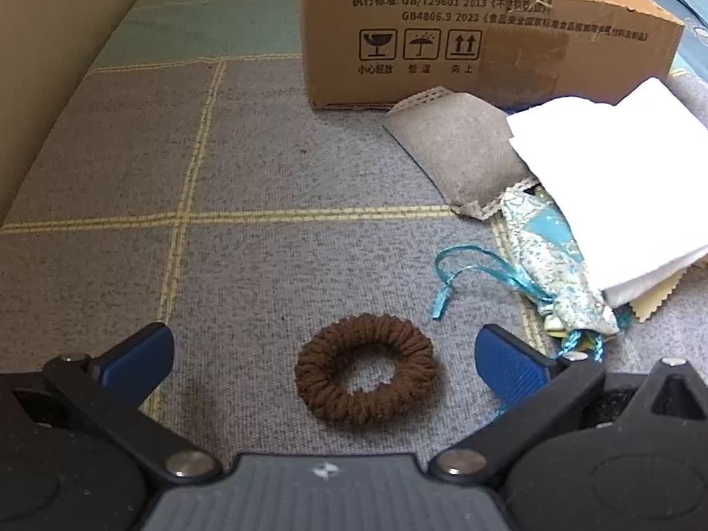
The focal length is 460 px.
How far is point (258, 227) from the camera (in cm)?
20.5
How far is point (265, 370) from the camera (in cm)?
15.8
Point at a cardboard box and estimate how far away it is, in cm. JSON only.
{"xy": [408, 7], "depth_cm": 21.3}
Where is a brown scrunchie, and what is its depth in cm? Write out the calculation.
Position in the image: (322, 360)
Edge pixels: (296, 383), (433, 355)
Span in pixels = √((433 − 296)² + (383 − 355)²) = 140 px
Actual span ≈ 4.6 cm
Depth = focal length × actual span / span in pixels = 460 × 4.6 / 140 = 15.1 cm
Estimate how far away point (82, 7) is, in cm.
31.5
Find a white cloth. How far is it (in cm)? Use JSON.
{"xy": [648, 195], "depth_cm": 16.6}
